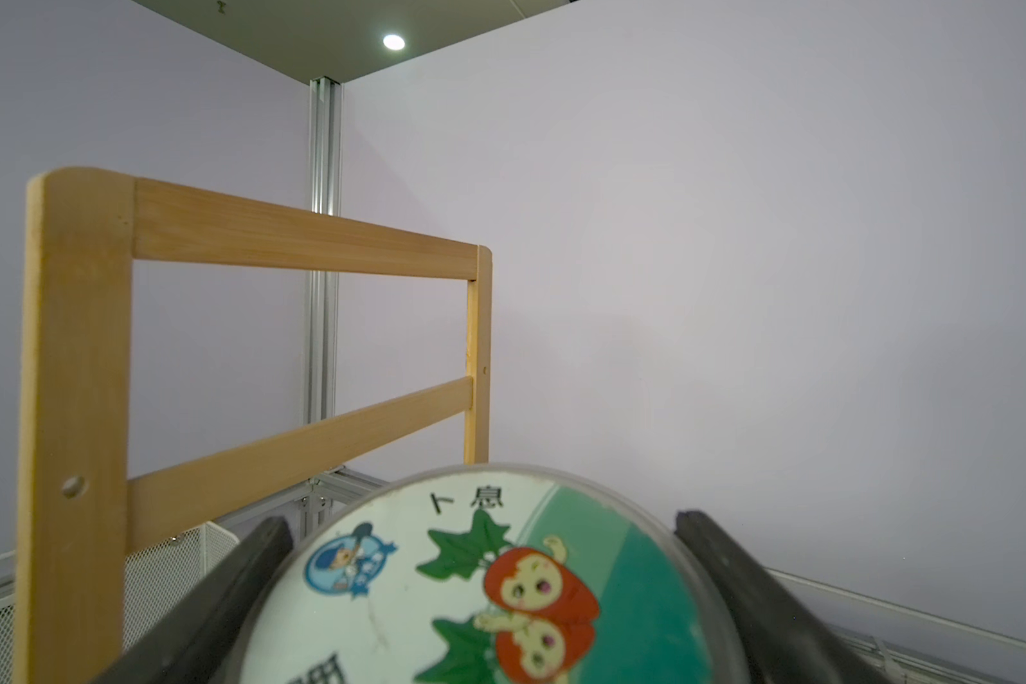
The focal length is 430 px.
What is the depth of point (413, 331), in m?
0.57
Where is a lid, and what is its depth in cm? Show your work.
Position in the image: (490, 575)
Endpoints: (277, 575), (704, 575)
Size in pixels = 704 − 277 = 427 px
Real size ≈ 7.9 cm
Depth = focal length × real size / size in pixels = 430 × 7.9 / 427 = 8.0 cm
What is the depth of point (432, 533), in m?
0.09
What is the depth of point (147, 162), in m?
0.46
